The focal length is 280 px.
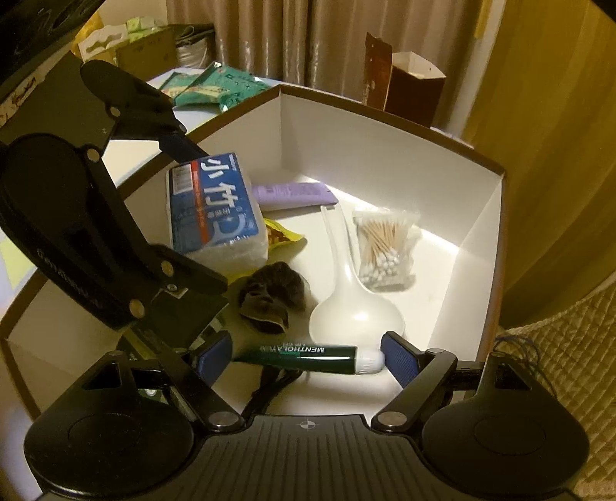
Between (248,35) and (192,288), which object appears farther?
(248,35)

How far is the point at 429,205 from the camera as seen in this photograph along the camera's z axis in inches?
10.94

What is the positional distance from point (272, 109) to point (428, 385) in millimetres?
292

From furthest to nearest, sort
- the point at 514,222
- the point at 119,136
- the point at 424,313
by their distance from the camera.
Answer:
the point at 514,222
the point at 424,313
the point at 119,136

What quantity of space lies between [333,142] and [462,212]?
153 millimetres

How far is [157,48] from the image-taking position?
0.931 m

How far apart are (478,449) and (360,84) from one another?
1512mm

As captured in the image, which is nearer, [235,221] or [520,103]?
[235,221]

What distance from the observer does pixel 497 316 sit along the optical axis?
0.427ft

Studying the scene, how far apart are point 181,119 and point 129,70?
910mm

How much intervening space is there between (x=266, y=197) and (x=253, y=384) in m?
0.178

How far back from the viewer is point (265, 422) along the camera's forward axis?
5.6 centimetres

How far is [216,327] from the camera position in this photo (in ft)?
0.667

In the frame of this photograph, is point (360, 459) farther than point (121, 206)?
No

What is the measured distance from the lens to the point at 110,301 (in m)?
0.091

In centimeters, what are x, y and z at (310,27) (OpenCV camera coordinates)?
(1.2, -113.6, 102.2)

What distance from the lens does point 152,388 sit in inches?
3.12

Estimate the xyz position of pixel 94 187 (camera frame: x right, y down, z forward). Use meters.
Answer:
(-0.089, -0.033, 0.092)

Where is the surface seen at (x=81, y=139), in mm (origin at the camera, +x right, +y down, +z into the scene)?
(-101, -56, 89)

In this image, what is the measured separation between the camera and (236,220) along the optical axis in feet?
0.504

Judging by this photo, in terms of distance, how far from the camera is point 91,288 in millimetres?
85

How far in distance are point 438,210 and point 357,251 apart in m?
0.097

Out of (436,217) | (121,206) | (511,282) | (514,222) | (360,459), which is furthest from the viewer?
(511,282)
